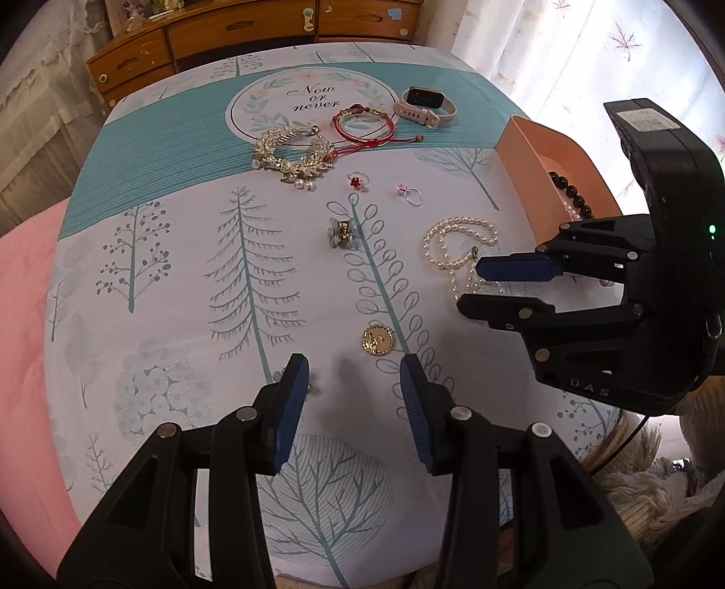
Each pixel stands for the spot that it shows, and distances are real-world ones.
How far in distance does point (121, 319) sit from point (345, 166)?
22.4cm

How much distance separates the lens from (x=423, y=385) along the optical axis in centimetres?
9.4

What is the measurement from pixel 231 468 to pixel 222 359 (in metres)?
0.11

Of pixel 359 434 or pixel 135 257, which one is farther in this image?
pixel 135 257

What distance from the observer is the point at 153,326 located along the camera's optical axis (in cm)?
15.7

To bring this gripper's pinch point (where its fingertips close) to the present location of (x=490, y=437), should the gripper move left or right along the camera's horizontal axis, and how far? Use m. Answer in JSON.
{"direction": "right", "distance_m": 0.039}

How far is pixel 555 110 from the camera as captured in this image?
0.33 m

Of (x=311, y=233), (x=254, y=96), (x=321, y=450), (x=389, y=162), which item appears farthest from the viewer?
(x=254, y=96)

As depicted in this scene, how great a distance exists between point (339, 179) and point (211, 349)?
163mm

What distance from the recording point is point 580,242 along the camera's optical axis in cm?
12.8

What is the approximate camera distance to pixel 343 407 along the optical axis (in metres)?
0.15

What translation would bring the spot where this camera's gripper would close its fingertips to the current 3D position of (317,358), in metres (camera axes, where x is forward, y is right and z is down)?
(0.032, -0.022, 0.010)

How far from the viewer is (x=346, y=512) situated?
124 millimetres

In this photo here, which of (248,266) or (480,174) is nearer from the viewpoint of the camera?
(248,266)

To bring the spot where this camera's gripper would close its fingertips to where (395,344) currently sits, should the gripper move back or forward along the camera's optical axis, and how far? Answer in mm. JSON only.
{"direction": "forward", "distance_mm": 39}

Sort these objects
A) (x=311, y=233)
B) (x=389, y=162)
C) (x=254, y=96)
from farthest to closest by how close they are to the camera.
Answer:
(x=254, y=96)
(x=389, y=162)
(x=311, y=233)

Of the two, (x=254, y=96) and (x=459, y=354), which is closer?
(x=459, y=354)

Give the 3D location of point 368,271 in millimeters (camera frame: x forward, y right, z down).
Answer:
(187, 9, -8)

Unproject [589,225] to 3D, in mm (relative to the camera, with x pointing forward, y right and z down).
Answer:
(136, 160, -40)

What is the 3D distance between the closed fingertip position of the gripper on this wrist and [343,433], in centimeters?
5.5

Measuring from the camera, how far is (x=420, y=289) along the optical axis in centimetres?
18.6

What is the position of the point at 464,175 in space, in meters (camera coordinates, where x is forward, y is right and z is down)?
(0.238, 0.105, -0.104)

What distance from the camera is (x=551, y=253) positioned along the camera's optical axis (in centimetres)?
13.8

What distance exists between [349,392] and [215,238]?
14.4cm

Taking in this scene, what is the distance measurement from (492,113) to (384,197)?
259 millimetres

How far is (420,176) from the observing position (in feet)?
0.75
